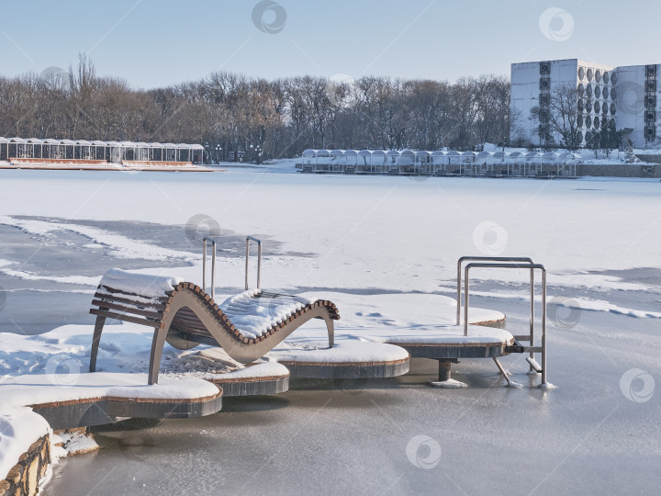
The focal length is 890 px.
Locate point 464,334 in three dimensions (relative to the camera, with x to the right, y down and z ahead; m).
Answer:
(1.22, 0.79, 8.10)

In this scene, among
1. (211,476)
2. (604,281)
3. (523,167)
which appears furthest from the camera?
(523,167)

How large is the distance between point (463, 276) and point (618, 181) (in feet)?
178

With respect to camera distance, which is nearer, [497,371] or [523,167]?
[497,371]

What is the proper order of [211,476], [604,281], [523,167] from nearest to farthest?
[211,476] → [604,281] → [523,167]

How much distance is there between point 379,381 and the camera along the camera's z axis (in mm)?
7852

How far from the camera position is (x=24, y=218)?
2373 cm

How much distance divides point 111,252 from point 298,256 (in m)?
3.44

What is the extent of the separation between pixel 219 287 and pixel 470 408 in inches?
235

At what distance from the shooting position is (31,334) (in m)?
8.74

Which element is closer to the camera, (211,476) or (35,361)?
(211,476)

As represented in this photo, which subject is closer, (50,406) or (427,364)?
(50,406)

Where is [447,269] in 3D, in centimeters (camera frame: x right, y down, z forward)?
(194, 36, 1484)

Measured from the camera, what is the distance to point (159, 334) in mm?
6283

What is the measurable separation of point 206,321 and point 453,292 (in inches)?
245

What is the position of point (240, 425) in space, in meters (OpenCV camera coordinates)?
(-0.64, 1.27, 6.38)

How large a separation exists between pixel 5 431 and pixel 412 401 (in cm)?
327

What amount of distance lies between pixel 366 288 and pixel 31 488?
26.3 feet

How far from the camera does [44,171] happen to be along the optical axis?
71141 mm

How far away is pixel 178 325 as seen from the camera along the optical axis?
7490 millimetres

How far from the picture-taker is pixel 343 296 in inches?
431

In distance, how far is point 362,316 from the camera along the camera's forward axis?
373 inches

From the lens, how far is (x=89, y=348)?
7.76 meters
